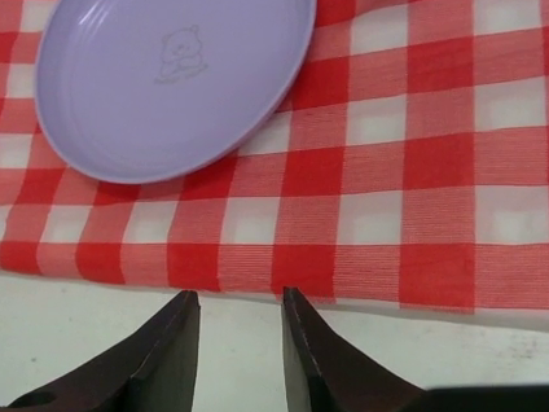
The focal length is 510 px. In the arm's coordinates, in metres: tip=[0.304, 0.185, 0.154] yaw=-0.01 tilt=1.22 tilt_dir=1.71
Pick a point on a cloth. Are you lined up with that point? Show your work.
Cloth: pixel (414, 176)
Where the gripper would land if lowered straight down: (331, 341)
Offset right in the picture ~ 0.046 m
Offset up in the picture ~ 0.078 m
Picture right, in the arm's axes = (cos(yaw), sin(yaw)) = (cos(-0.01), sin(-0.01)) = (1.000, -0.010)
Picture up, in the arm's axes = (-sin(yaw), cos(yaw)) = (0.010, 1.000)
Move = offset right * picture right + offset up * picture up = 0.046 * (1.000, -0.010) + 0.078 * (0.010, 1.000) = (0.047, 0.078) m
New position = tip + move = (0.304, 0.185) + (0.047, 0.078) = (0.351, 0.263) m
Length of the move = sqrt(0.047**2 + 0.078**2) = 0.091 m
Lined up (within 0.02 m)? 0.091 >= 0.02, so no
